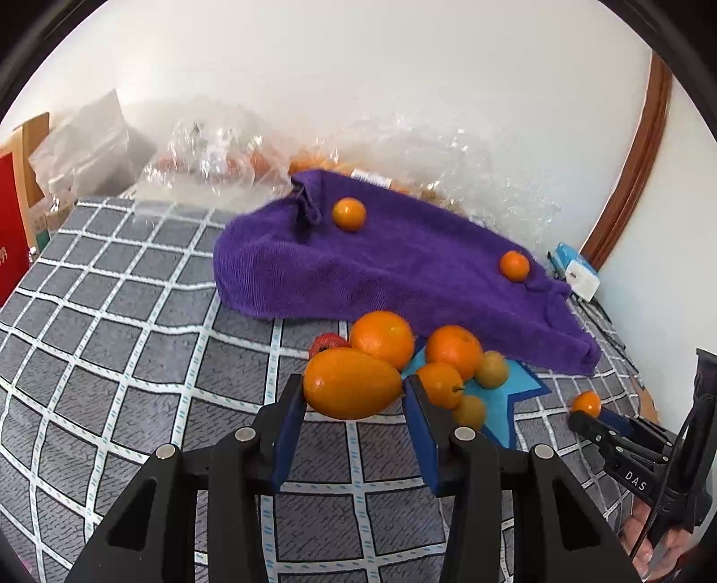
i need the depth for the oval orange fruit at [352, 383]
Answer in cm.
10.1
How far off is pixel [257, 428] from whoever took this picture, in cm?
7.8
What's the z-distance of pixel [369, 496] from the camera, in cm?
10.8
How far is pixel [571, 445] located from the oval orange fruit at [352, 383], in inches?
8.3
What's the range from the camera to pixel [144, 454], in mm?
85
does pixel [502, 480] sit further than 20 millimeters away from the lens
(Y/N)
Y
